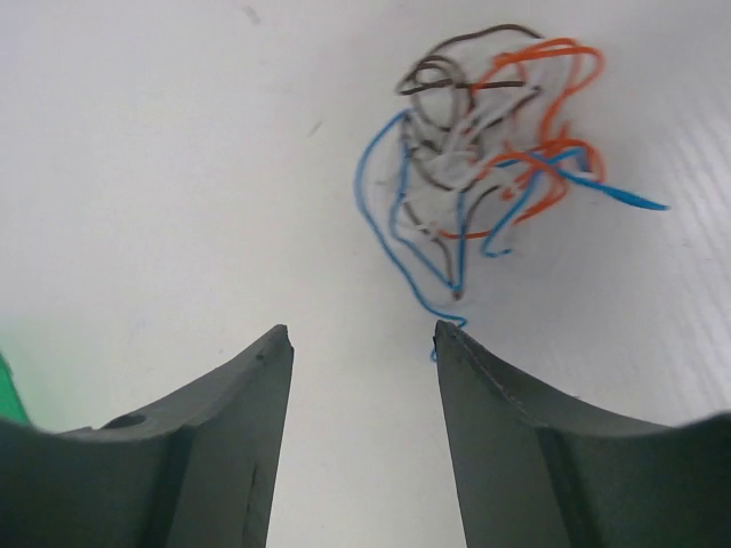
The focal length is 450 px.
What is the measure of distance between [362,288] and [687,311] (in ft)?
0.455

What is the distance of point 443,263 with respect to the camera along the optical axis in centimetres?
20.7

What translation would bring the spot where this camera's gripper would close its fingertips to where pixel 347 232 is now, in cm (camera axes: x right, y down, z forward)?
(-0.8, -4.2, 7.8)

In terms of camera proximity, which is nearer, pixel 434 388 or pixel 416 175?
pixel 416 175

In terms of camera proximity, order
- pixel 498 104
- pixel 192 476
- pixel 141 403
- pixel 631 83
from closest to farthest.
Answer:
pixel 192 476
pixel 631 83
pixel 498 104
pixel 141 403

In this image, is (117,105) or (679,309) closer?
(679,309)

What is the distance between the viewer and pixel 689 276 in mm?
162

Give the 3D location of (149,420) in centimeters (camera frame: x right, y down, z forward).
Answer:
(-3.6, 2.3, 7.3)

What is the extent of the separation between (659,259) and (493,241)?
62 mm

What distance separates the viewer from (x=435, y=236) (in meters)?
0.206

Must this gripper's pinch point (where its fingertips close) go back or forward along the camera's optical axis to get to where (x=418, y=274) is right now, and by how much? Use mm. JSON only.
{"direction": "forward", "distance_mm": 65}

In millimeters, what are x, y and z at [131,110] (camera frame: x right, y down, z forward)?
(-152, -110, 285)

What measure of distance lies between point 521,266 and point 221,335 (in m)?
0.194

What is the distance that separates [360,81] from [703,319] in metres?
0.172

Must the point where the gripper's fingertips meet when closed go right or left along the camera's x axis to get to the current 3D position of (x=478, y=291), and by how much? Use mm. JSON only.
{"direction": "right", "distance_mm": 52}

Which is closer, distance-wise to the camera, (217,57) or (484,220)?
(484,220)

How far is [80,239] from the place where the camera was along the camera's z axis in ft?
1.130

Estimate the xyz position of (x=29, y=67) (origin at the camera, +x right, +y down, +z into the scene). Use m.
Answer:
(-0.250, -0.157, 0.328)

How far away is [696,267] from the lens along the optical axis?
0.160m

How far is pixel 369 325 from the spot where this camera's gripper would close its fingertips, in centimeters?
8.5

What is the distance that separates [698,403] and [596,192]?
0.090 meters

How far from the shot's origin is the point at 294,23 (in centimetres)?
21.7

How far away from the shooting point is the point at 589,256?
176mm

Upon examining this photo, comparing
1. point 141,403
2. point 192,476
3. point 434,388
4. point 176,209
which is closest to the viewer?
point 192,476

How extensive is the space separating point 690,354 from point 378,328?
0.437 feet

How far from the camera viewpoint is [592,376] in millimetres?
186

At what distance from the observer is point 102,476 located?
4.8 centimetres
